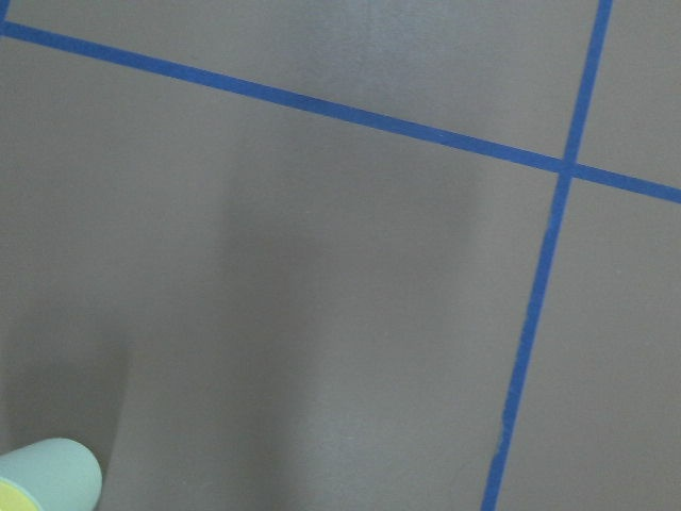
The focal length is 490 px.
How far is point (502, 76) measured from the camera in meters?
0.349

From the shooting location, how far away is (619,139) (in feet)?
1.157

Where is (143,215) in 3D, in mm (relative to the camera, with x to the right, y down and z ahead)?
(-132, -26, 332)

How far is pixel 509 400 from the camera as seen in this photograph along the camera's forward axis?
0.345m

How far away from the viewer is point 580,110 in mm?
351

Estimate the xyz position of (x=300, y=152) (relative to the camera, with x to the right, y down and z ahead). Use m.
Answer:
(-0.026, -0.070, 0.340)

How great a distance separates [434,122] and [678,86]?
182mm

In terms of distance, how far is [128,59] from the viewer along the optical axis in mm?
334

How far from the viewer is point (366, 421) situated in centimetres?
33.8

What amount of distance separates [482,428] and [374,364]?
8.8 centimetres

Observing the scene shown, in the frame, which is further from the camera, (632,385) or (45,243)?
(632,385)

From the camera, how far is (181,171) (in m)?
0.334

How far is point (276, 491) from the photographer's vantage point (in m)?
0.333

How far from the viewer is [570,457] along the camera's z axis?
0.347 meters

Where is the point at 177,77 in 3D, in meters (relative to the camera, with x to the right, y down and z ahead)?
(-0.110, -0.121, 0.335)

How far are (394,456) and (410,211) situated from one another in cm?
16.9

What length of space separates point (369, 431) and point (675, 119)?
1.025 ft

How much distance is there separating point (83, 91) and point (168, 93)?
0.057 meters

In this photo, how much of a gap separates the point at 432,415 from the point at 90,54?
339 millimetres
